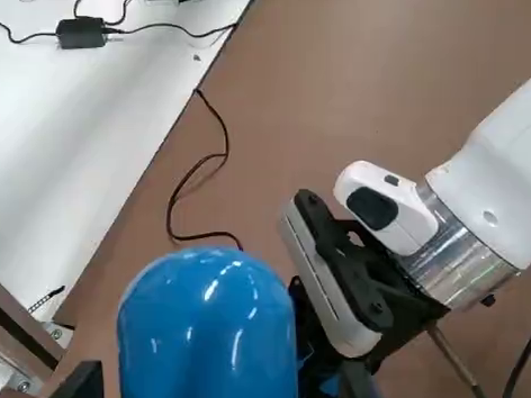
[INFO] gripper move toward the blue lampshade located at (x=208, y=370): left 1 mm; up 17 mm; back 35 mm
